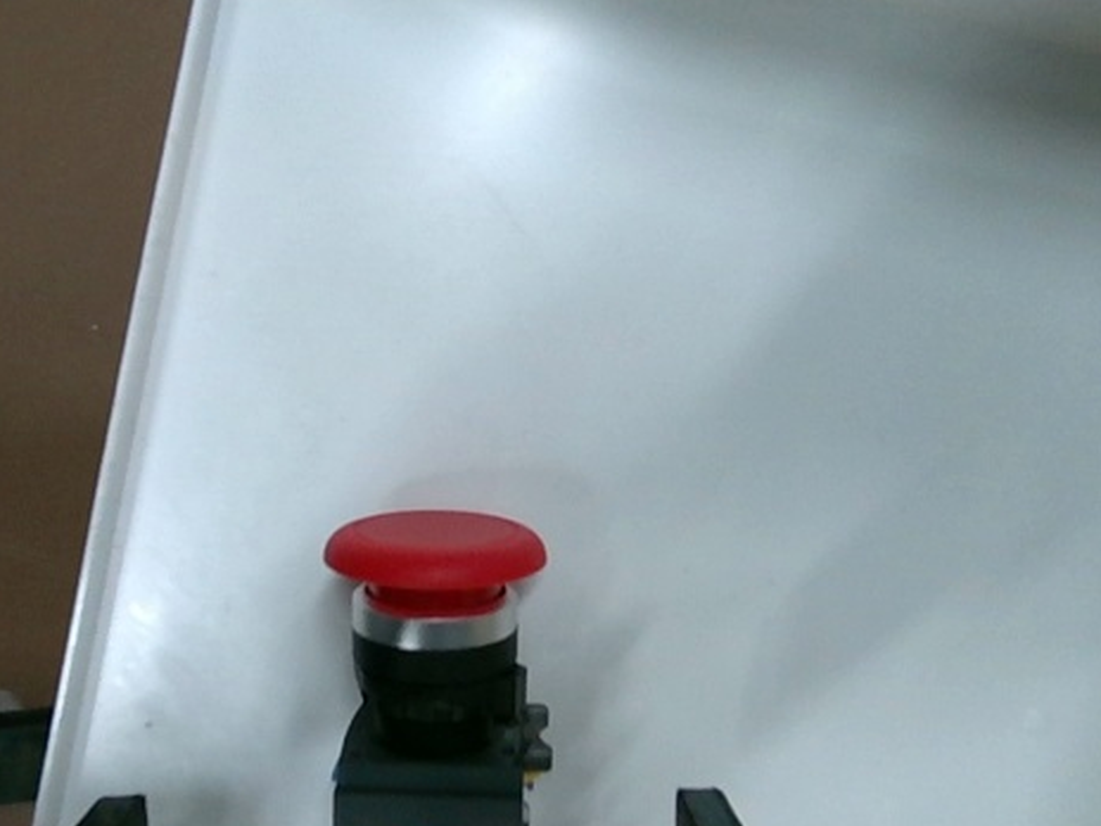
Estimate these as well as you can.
The length of the red button at (428, 566) is what? Tell me briefly.
5.0 cm, roughly.
What's the depth of the red button at (428, 566) in this frame? Tell me briefly.
I'd say 20.0 cm.
